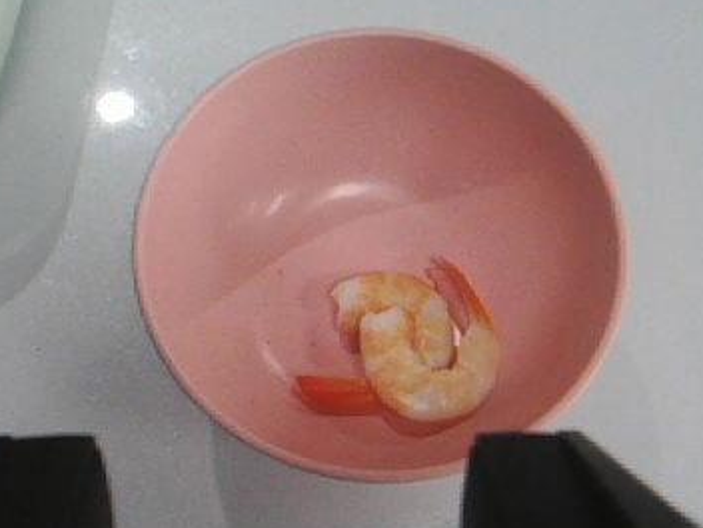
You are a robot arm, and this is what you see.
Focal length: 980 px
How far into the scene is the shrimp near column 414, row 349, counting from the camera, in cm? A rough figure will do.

Roughly 30 cm

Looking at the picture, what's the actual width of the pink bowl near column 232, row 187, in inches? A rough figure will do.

Roughly 5 in

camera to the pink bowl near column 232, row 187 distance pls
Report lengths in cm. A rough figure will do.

Roughly 31 cm

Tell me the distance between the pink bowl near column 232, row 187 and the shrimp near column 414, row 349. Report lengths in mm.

Roughly 75 mm

